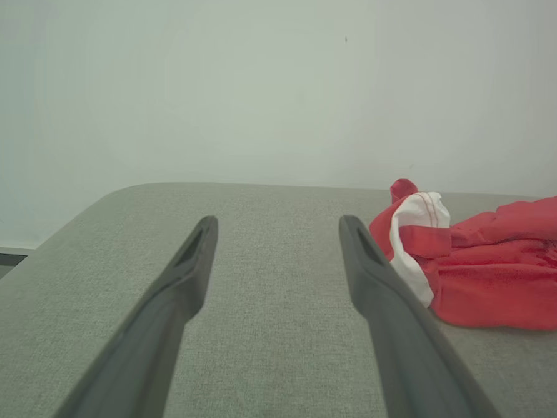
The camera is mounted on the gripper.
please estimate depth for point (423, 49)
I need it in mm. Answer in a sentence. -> From the lens, point (423, 49) is about 599 mm away.
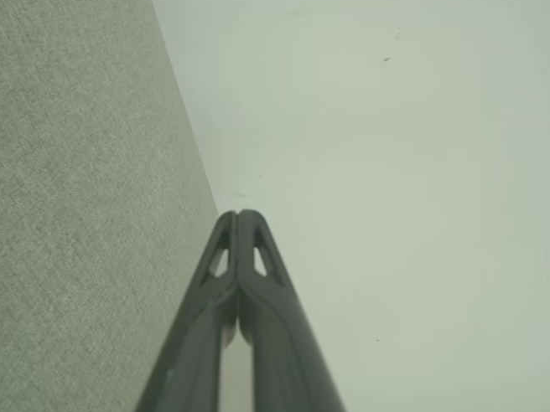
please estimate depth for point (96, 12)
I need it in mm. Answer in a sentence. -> From the lens, point (96, 12) is about 306 mm away.
